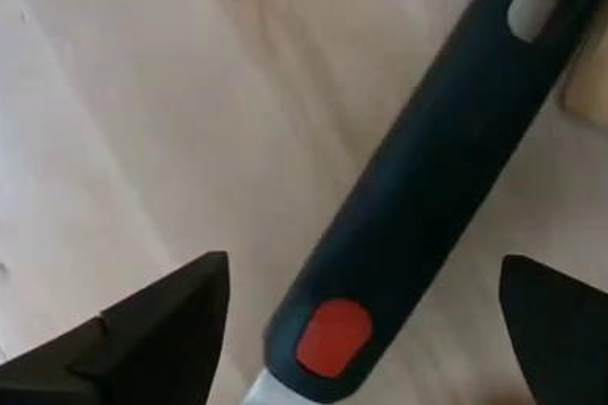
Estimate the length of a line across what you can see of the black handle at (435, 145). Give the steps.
Actual size ~ 2.3 cm
Edges: (398, 122), (494, 182)
Apparent size = sqrt((494 - 398)**2 + (182 - 122)**2) = 113 px
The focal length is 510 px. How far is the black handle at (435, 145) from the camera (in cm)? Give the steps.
Distance = focal length * actual size / apparent size = 510 * 2.3 / 113 = 10.4 cm
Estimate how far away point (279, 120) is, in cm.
12.6
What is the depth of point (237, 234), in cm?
13.5
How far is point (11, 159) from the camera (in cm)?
13.9
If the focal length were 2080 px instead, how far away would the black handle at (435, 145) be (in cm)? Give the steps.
Distance = focal length * actual size / apparent size = 2080 * 2.3 / 113 = 42.3 cm
